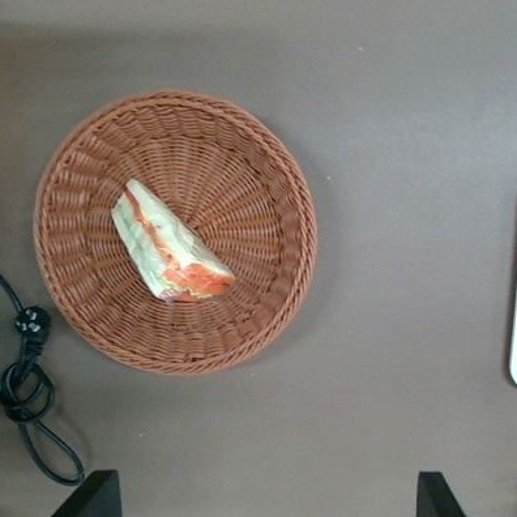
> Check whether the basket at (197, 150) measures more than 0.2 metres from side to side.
Yes
